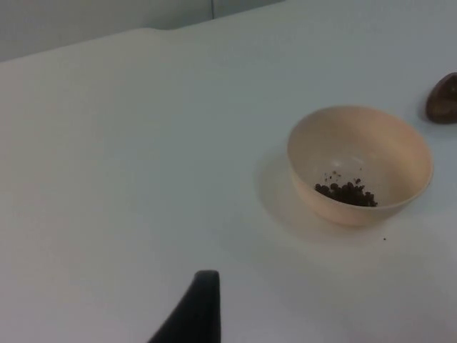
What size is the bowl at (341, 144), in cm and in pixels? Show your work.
Actual span ≈ 14.6 cm
Opposite edges: (292, 176), (430, 150)
Span in pixels = √((430 - 292)² + (176 - 150)²) = 140 px
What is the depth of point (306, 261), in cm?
44.4
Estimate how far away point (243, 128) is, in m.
0.57
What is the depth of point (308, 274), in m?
0.43
